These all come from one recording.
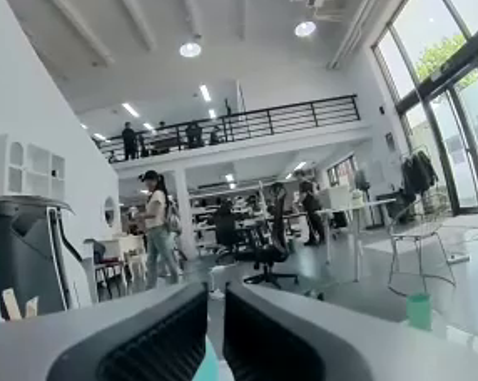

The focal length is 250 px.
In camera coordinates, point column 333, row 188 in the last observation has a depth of 2.8 m.
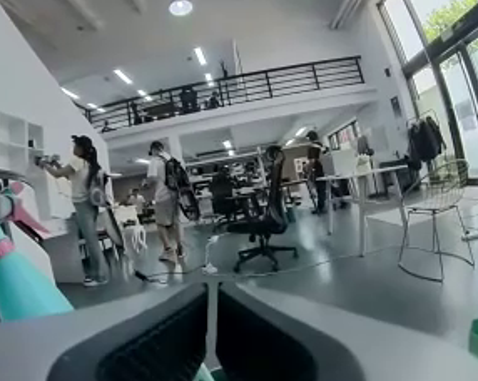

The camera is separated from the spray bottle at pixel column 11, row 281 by 0.2 m.
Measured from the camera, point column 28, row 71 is 2.2 m away.
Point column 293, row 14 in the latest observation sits 5.4 m from the camera.
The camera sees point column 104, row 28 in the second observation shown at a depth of 5.4 m.
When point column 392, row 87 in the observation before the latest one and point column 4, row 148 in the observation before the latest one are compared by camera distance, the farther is point column 392, row 87 in the observation before the latest one.
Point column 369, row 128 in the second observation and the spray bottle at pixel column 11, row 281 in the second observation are 6.7 m apart.
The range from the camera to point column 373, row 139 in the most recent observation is 5.2 m.
